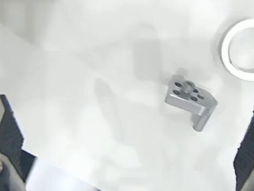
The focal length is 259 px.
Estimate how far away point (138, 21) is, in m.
0.22
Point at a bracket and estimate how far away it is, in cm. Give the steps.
Position in the image: (191, 104)
Endpoints: (167, 90), (210, 116)
Apparent size = √((210 − 167)² + (116 − 90)²) = 50 px
Real size ≈ 4.1 cm
Distance from the camera = focal length × real size / apparent size = 259 × 4.1 / 50 = 21.2 cm
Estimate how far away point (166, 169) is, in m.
0.25
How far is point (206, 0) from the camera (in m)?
0.21
